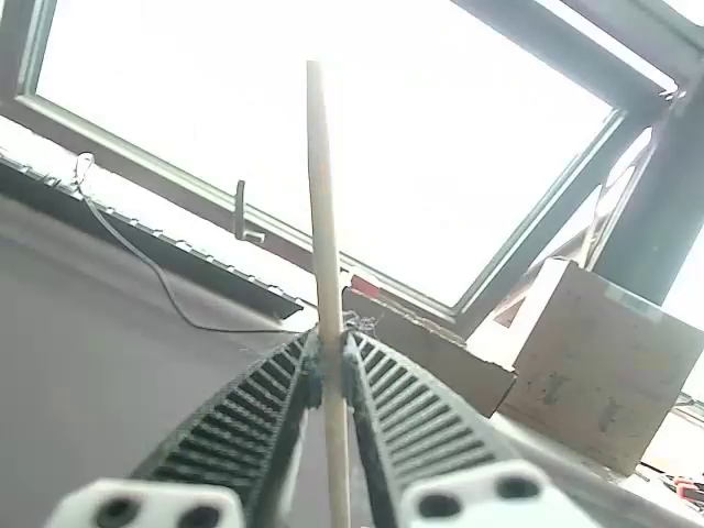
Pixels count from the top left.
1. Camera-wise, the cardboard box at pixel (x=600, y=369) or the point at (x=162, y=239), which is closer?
The point at (x=162, y=239).
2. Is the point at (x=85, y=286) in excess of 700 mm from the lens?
No.
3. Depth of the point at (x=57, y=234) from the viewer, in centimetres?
40.5 cm.
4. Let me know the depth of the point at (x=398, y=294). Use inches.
31.6 in.
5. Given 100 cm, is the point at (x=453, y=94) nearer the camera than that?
Yes.
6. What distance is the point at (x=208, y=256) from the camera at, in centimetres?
41.2 cm.
